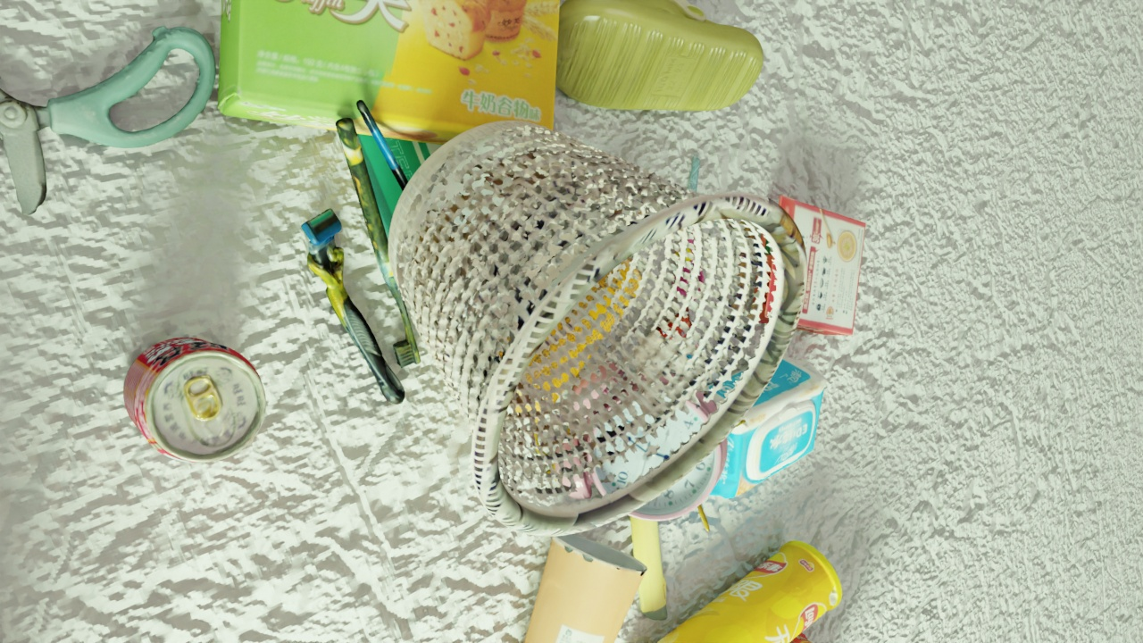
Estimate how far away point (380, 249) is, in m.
0.528
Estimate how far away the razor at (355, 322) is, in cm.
55.9
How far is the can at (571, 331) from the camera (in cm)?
62.9
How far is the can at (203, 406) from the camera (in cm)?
47.1
